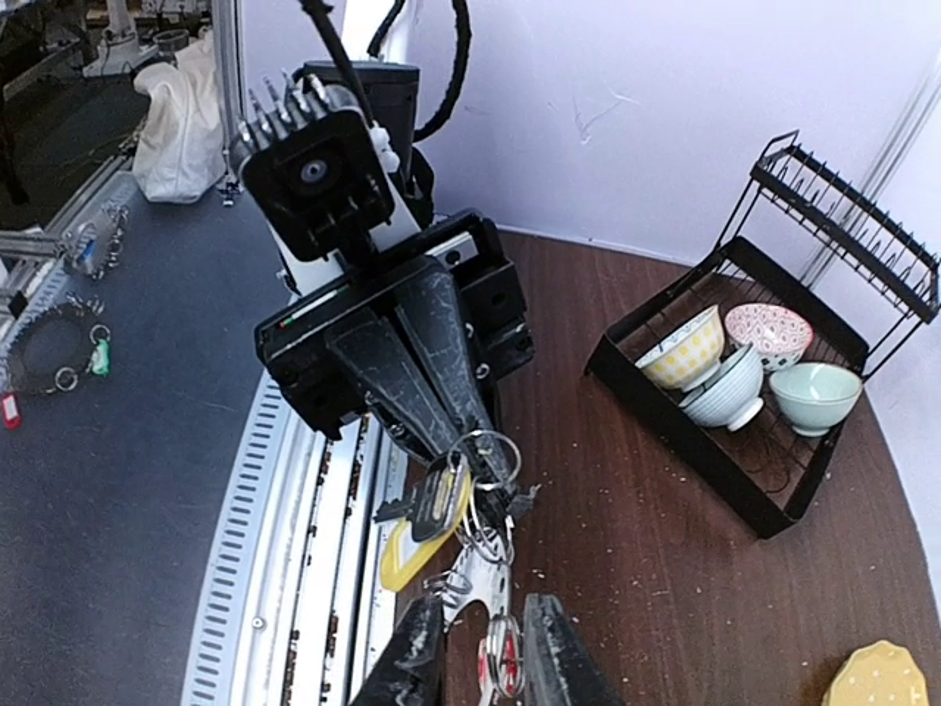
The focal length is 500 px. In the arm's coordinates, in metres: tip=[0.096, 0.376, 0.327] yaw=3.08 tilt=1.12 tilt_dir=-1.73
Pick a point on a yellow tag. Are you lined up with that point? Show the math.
Yellow tag: at (403, 558)
Where the gripper would land, going straight down: (407, 678)
Offset right in the image ≈ -0.016 m
Offset up in the image ≈ 0.021 m
Image right, in the arm's axes = (cos(yaw), sin(yaw)) = (cos(3.08), sin(3.08)) = (-0.998, 0.062)
Image up, in the arm's axes = (-sin(yaw), cos(yaw)) = (-0.062, -0.998)
Move = offset right * image right + offset up * image up = -0.016 * (-0.998, 0.062) + 0.021 * (-0.062, -0.998) = (0.015, -0.022) m
Goal = tip + move = (0.096, 0.376) + (0.015, -0.022) = (0.111, 0.354) m
Distance to move = sqrt(0.015^2 + (-0.022)^2) = 0.027 m
Lined up (within 0.02 m)? 0.027 >= 0.02, so no
